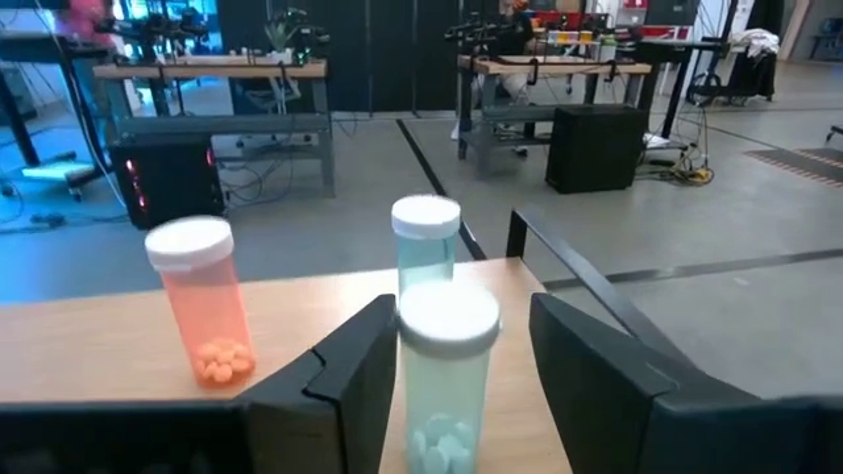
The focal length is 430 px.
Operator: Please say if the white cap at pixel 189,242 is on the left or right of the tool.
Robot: left
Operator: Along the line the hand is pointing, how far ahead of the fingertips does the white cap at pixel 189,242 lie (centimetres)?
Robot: 3.3 centimetres
